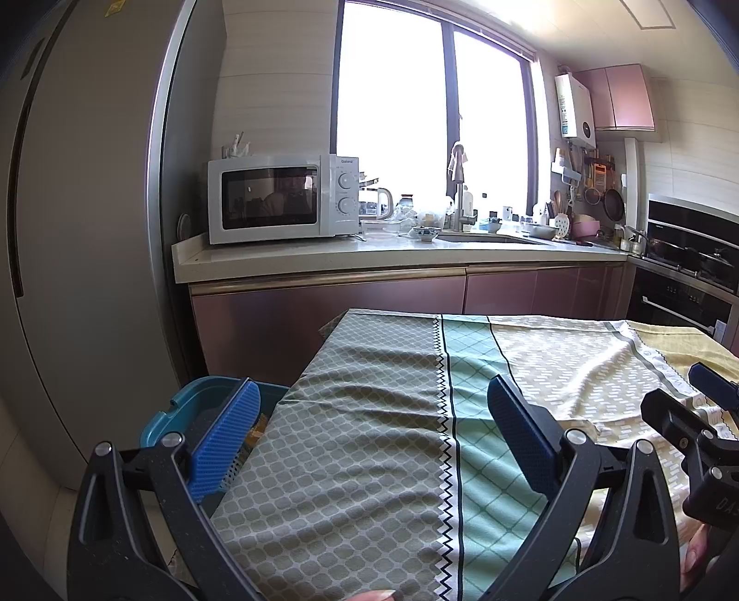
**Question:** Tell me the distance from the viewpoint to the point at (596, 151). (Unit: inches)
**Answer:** Roughly 58.8 in

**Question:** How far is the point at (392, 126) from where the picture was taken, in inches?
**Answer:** Roughly 49.2 in

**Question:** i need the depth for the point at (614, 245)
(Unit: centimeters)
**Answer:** Roughly 145.5 cm

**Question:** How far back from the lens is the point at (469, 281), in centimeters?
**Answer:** Roughly 79.1 cm

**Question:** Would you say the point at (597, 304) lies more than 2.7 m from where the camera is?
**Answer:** No

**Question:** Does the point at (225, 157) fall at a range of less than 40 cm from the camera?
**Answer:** No

